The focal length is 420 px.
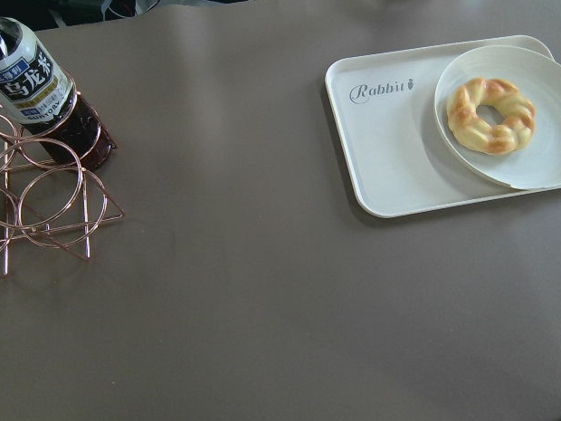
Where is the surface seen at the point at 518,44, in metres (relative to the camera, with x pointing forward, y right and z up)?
(0.563, 0.318, 0.222)

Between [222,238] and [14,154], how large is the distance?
258 mm

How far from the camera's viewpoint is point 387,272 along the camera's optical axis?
1.500 ft

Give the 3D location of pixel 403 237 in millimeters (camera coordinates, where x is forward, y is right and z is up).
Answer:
(471, 137, -30)

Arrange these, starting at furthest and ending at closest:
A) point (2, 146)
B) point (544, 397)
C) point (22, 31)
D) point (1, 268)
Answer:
1. point (2, 146)
2. point (1, 268)
3. point (544, 397)
4. point (22, 31)

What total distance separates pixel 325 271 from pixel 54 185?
1.067 feet

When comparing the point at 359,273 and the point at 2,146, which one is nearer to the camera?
the point at 359,273

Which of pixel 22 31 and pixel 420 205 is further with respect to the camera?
pixel 420 205

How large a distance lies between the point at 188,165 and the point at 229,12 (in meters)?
0.239

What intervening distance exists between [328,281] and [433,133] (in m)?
0.227

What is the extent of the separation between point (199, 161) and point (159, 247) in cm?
11.2

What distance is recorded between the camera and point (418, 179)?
0.495 meters

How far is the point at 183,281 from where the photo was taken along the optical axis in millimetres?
449

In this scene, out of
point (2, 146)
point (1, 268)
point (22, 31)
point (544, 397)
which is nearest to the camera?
point (22, 31)

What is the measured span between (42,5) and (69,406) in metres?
0.539

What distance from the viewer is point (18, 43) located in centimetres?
33.4

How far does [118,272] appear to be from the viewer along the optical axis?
451 mm

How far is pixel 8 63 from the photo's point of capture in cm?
33.0

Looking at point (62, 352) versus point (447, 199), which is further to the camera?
point (447, 199)

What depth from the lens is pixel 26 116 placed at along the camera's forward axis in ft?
1.234

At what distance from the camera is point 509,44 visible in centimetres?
56.3

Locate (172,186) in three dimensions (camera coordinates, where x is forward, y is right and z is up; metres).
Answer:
(0.487, -0.125, 0.027)

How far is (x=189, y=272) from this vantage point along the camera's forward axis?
45.3 cm
